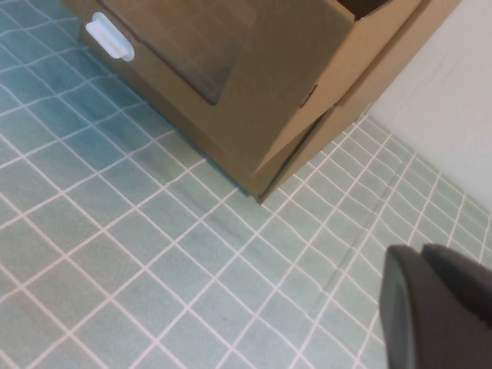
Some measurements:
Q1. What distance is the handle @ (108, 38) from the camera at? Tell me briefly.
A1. From the viewpoint of this photo, the handle @ (108, 38) is 30 cm away.

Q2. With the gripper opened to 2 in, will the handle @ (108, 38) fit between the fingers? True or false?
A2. True.

